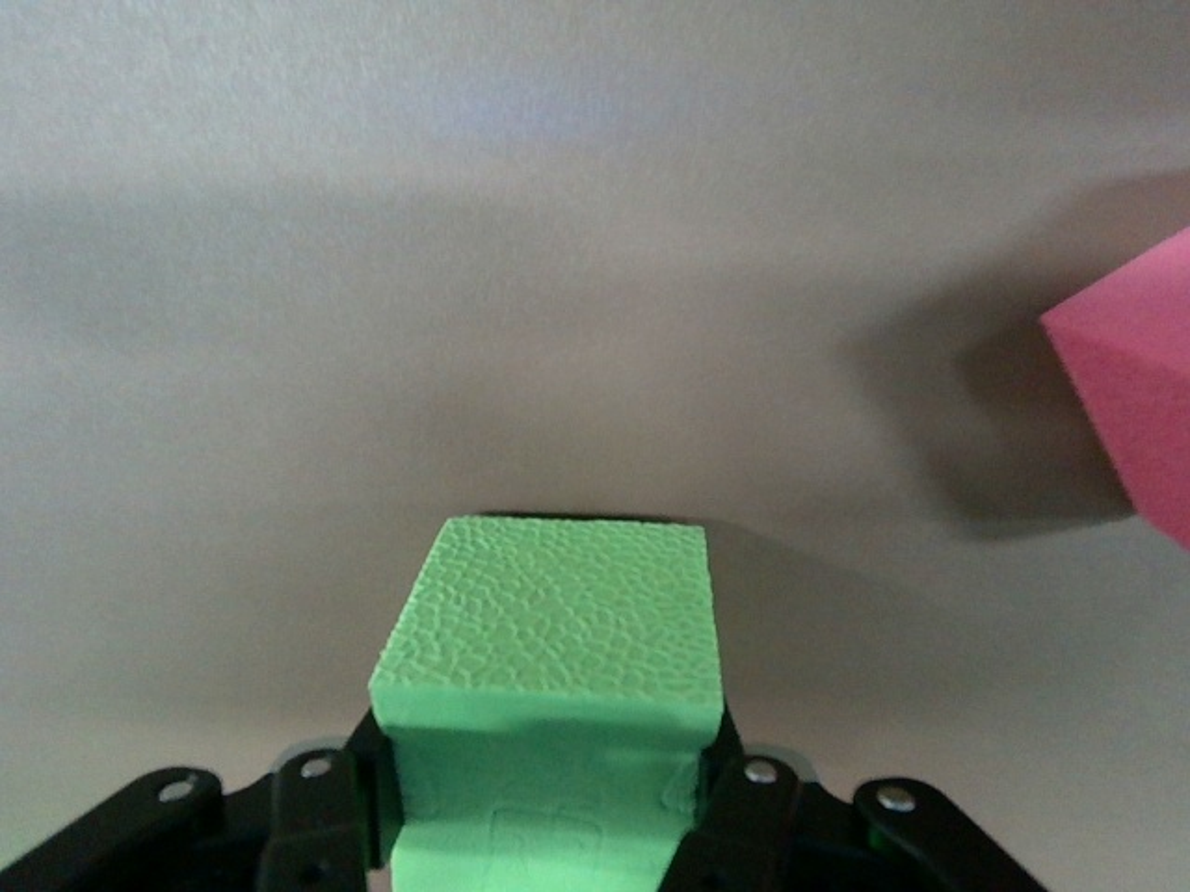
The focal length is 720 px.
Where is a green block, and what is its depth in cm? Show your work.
Position in the image: (547, 686)
Opposite edges: (372, 704), (722, 704)
Apparent span = 722 - 372 = 350 px
Physical span ≈ 5.9 cm
Distance from the camera = focal length · physical span / apparent span = 720 · 5.9 / 350 = 12.1 cm
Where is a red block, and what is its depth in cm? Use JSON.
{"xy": [1122, 333], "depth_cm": 13.6}
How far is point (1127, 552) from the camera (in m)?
0.177
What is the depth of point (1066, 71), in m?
0.139
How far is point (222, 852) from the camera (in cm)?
10.3
